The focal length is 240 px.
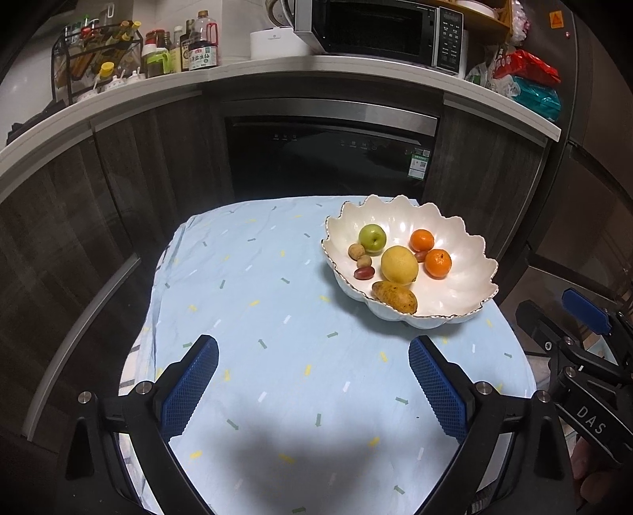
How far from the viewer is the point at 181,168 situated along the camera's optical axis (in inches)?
22.03

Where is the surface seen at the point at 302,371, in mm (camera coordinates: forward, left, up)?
(268, 13, -120)

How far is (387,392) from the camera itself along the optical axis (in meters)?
0.25

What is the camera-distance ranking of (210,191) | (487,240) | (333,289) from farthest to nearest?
(210,191) → (487,240) → (333,289)

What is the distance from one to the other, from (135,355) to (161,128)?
51.3cm

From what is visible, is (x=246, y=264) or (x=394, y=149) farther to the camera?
(x=394, y=149)

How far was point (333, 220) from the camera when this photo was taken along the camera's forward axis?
1.258 ft

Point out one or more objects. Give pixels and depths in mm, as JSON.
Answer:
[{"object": "yellow lemon", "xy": [400, 265], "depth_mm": 329}, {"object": "brown pear", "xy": [394, 296], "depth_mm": 284}, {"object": "light blue cloth", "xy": [257, 297], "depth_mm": 344}, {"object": "dishwasher", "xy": [332, 158], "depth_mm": 607}, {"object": "white scalloped bowl", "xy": [454, 293], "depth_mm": 341}, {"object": "green apple", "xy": [372, 237], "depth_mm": 384}]

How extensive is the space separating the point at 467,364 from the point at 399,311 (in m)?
0.14

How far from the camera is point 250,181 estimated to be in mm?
733

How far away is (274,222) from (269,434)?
1.244 ft

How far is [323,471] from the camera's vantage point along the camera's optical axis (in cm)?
18.1

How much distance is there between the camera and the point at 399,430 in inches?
8.34

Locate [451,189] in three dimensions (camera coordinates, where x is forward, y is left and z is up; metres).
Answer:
(0.553, -0.370, 0.212)

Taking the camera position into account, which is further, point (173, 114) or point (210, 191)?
point (210, 191)

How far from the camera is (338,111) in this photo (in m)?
0.51

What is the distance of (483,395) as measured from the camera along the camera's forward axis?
6.0 centimetres

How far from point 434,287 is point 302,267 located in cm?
21.7
